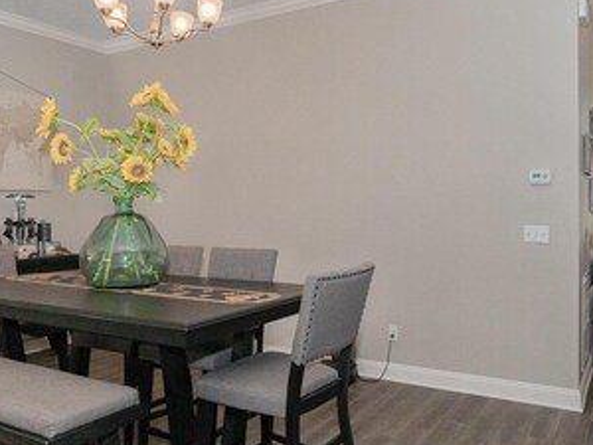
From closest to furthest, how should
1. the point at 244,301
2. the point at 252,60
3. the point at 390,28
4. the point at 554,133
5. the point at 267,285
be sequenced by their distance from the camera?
1. the point at 244,301
2. the point at 267,285
3. the point at 554,133
4. the point at 390,28
5. the point at 252,60

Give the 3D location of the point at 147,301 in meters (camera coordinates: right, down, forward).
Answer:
(-0.61, 0.32, 2.35)

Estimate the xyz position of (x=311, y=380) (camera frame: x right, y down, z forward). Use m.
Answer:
(0.06, 0.60, 2.16)

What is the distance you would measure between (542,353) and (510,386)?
1.00ft

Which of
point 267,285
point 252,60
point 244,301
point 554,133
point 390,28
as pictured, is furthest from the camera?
point 252,60

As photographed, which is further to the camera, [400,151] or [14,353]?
[400,151]

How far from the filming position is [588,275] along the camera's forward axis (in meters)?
3.82

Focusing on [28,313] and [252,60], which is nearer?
[28,313]

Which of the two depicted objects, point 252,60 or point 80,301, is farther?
point 252,60

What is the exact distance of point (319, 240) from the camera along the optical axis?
4.32 m

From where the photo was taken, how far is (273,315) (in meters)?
2.32

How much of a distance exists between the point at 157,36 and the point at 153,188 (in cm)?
100

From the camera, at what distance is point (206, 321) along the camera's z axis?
6.40 feet

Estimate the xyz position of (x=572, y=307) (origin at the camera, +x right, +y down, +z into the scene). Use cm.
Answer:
(168, 52, 331)

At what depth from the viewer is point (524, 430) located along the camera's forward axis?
3.05 meters

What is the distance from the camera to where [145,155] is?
2.61 metres

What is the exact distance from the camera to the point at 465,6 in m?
3.64

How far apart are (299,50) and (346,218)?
1.39 metres

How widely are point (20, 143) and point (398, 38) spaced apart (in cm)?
335

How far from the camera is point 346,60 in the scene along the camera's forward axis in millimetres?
4150

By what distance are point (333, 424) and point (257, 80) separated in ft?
9.15

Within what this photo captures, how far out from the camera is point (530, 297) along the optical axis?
345 centimetres

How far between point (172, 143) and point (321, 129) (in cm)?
185
